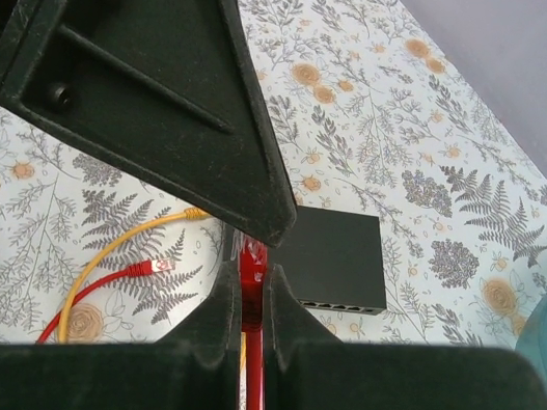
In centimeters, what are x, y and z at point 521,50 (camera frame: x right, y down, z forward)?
(32.8, -20.4, 55.5)

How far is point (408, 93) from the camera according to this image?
579 millimetres

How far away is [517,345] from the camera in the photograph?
1.330 feet

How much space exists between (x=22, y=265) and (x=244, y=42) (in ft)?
1.143

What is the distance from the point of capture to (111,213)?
40.0 cm

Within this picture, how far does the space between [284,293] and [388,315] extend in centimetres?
33.0

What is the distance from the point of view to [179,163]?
4.49 inches

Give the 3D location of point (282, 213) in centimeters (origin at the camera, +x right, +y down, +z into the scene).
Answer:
(0.3, 0.2, 12.0)

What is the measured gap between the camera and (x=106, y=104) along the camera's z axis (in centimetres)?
10.9

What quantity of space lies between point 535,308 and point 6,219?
534 millimetres

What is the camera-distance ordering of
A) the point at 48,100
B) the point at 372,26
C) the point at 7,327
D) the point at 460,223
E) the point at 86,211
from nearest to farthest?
the point at 48,100 < the point at 7,327 < the point at 86,211 < the point at 460,223 < the point at 372,26

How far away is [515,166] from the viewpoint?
552 mm

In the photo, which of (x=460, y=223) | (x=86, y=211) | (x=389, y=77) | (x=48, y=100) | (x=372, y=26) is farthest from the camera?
(x=372, y=26)

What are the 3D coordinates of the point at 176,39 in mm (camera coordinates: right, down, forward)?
(-26, -44, 108)

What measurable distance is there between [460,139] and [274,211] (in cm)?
51.0

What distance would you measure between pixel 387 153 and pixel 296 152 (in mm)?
119

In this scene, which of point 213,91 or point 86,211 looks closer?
point 213,91

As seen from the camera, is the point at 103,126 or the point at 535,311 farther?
the point at 535,311

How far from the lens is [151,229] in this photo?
15.80 inches

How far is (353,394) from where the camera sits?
32mm

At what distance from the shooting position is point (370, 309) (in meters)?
0.386

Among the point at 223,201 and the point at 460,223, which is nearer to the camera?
the point at 223,201

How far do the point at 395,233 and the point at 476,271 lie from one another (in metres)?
0.099
